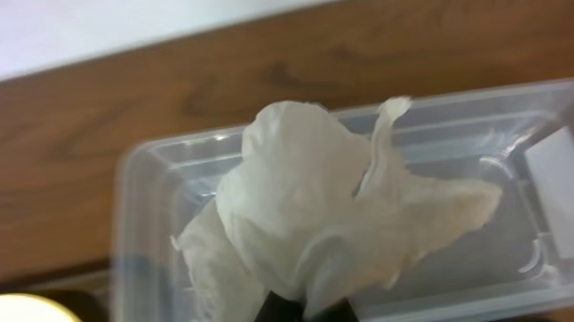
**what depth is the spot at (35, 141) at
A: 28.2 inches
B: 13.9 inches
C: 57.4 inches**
B

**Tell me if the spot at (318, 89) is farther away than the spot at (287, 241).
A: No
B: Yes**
B

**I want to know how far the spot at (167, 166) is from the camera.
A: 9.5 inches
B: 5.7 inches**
A

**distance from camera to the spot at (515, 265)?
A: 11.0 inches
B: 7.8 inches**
A

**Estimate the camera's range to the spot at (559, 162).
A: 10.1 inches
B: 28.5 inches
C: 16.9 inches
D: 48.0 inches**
A

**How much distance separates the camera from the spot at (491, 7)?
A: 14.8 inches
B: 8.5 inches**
A

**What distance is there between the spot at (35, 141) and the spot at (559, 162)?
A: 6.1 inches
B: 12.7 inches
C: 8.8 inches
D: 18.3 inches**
D

